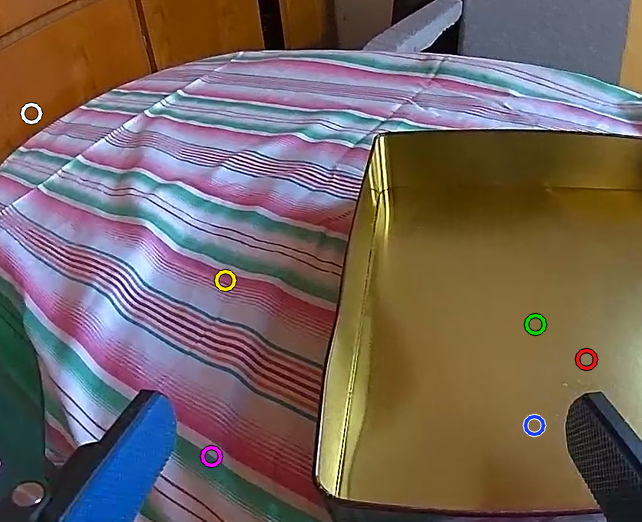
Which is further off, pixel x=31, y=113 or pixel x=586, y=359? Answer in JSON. {"result": "pixel x=31, y=113"}
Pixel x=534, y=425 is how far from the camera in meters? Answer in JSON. {"result_m": 0.211}
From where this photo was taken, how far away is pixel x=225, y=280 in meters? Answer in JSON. {"result_m": 0.325}
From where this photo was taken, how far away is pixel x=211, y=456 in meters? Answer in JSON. {"result_m": 0.225}
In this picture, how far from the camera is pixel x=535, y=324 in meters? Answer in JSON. {"result_m": 0.257}
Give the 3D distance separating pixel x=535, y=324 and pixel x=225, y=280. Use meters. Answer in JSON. {"result_m": 0.206}
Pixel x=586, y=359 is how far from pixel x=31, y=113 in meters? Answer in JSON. {"result_m": 0.819}
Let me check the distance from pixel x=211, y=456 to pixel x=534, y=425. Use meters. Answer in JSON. {"result_m": 0.166}
